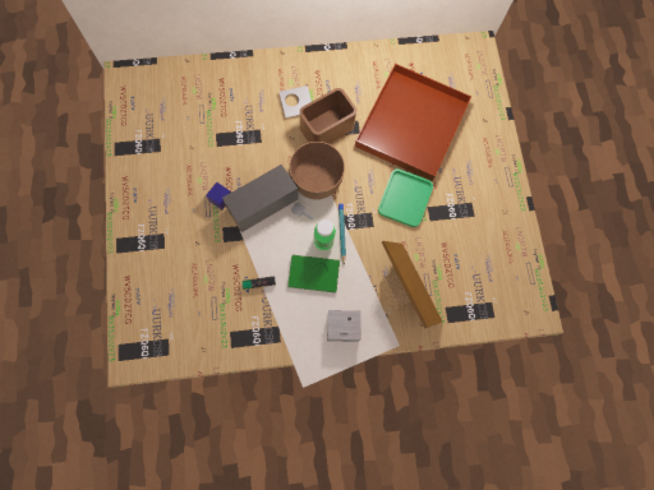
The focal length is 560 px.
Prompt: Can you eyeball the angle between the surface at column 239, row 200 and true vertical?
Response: 90 deg

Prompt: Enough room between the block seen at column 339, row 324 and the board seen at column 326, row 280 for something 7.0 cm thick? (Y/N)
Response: N

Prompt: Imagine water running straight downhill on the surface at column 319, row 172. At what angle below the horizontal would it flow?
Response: 0 deg

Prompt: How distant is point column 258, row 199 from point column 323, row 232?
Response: 15.0 cm

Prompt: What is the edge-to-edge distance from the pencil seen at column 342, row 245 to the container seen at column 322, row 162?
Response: 2.4 cm

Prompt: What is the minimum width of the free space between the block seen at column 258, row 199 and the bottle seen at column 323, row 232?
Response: 8.2 cm

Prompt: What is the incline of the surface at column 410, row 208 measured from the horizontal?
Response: 0 deg

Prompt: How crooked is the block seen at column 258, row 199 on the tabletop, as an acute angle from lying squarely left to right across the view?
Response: 33 deg

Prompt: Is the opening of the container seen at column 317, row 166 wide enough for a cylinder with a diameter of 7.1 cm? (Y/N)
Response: Y

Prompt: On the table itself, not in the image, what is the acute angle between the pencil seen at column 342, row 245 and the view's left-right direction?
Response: 88 deg

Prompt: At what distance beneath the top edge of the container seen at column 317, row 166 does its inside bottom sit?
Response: 5.8 cm

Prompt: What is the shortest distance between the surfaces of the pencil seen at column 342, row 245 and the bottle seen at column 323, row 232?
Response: 1.2 cm

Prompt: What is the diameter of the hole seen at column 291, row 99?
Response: 3.2 cm

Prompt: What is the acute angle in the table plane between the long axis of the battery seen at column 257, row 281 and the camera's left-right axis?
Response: 9 deg

